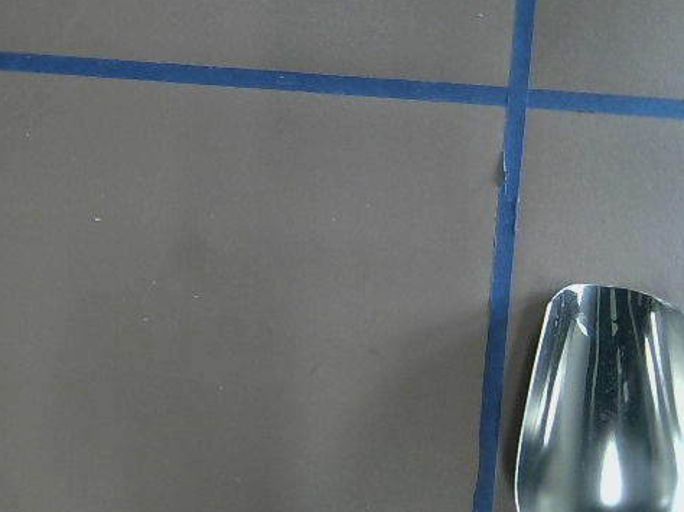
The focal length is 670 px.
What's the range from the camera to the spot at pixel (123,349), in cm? 34.5cm
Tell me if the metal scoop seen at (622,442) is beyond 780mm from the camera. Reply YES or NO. NO
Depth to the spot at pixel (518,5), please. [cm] 36.0cm
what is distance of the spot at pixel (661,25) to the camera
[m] 0.362m
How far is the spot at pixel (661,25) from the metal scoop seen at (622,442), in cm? 21.4cm
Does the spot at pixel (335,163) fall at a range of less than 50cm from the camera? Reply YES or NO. YES
